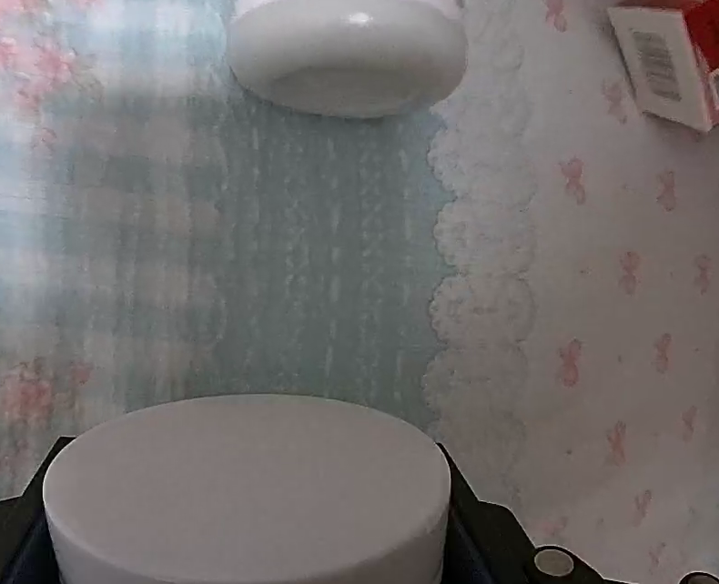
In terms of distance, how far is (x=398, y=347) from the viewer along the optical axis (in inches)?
6.04

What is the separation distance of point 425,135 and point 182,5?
0.249 feet

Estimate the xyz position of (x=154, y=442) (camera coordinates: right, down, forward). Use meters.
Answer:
(-0.037, 0.028, 0.096)

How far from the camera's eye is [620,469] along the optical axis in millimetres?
190

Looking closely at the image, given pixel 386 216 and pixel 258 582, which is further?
pixel 386 216

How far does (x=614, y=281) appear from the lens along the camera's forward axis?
7.28 inches

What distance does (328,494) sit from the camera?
8.5 cm

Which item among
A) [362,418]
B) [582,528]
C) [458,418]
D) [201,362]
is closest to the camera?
[362,418]

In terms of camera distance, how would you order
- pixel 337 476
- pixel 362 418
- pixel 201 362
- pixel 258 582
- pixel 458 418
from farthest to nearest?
pixel 458 418, pixel 201 362, pixel 362 418, pixel 337 476, pixel 258 582

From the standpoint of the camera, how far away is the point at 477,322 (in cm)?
16.3

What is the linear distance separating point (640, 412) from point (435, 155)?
12.6 cm

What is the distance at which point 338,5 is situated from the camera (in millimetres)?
103

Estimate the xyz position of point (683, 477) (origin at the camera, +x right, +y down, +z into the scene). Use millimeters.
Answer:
(147, 77, 208)

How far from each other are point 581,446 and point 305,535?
139mm

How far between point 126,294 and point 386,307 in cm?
6.8

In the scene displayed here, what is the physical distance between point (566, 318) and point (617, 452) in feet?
0.196

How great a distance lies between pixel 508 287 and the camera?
167 millimetres

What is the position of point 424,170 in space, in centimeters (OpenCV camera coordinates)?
(1.9, -3.4, 15.5)

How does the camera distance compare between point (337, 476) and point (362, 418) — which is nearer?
point (337, 476)

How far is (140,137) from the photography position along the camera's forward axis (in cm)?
12.7

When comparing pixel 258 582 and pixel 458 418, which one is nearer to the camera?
pixel 258 582

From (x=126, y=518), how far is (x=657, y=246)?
0.199 meters

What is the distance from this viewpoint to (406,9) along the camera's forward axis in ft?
0.348
